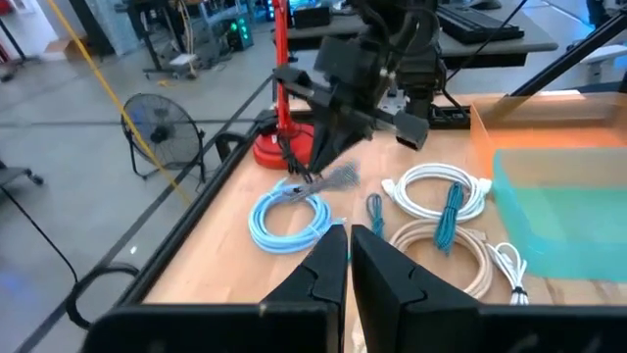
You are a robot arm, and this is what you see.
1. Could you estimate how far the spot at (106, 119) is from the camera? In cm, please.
331.0 cm
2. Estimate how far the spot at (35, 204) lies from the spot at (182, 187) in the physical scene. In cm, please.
108.0 cm
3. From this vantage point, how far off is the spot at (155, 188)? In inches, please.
85.3 in
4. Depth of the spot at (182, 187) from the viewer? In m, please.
2.115 m
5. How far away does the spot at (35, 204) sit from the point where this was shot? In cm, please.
219.6 cm
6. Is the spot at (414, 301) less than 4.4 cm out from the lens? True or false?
false
